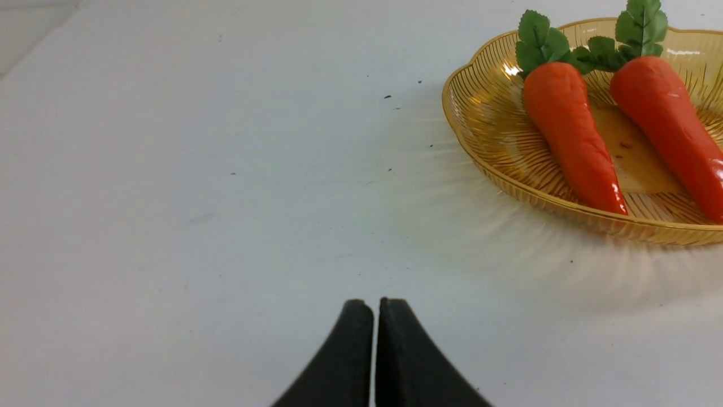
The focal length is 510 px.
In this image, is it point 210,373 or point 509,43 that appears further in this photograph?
point 509,43

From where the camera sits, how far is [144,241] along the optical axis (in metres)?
0.33

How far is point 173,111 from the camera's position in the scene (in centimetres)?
44.9

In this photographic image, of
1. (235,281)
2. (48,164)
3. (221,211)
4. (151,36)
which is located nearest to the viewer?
(235,281)

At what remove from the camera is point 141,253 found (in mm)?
323

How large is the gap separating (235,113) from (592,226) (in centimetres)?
29.6

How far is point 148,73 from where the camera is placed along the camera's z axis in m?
0.51

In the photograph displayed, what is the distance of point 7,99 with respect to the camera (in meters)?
0.48

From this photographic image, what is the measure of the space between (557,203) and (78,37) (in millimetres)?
561

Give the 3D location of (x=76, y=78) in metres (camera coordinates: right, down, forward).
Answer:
(-0.285, -0.131, 0.508)

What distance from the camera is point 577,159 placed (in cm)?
31.2

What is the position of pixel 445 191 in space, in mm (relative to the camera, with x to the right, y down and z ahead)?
(55, -12, 346)

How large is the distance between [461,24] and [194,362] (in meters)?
0.44

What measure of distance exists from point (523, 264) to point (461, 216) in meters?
0.05

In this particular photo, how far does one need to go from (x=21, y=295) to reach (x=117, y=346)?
0.271 ft

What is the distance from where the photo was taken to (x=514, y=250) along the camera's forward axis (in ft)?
1.00

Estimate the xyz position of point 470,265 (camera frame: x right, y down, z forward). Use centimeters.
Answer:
(6.2, 3.3, 29.8)

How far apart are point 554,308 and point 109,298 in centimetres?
25.1

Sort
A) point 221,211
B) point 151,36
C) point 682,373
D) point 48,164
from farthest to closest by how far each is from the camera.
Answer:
point 151,36
point 48,164
point 221,211
point 682,373

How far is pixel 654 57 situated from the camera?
1.180 ft

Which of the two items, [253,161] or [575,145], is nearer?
[575,145]

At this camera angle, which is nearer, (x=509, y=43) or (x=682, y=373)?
(x=682, y=373)

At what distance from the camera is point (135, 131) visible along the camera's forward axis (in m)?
0.43
